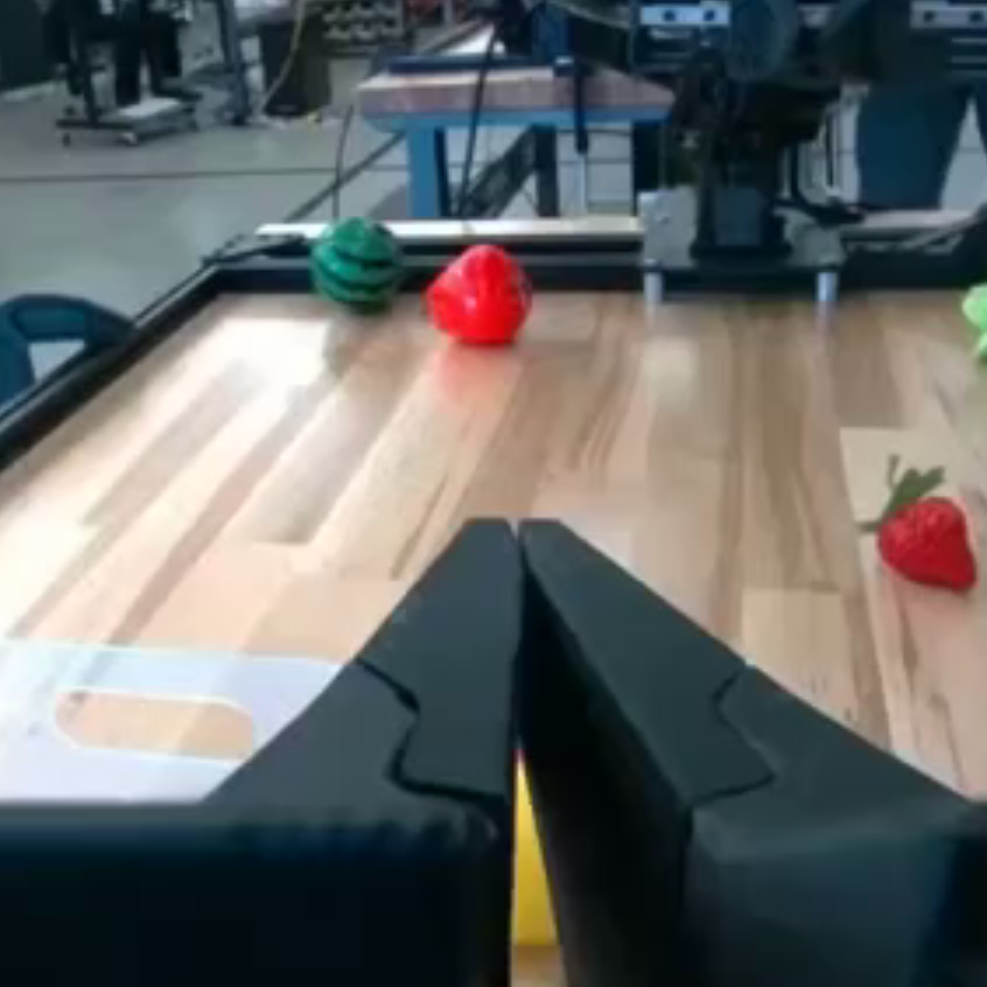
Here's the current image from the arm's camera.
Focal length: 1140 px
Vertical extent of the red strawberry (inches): 0.9
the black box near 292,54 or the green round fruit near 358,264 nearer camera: green round fruit
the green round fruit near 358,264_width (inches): 2.3
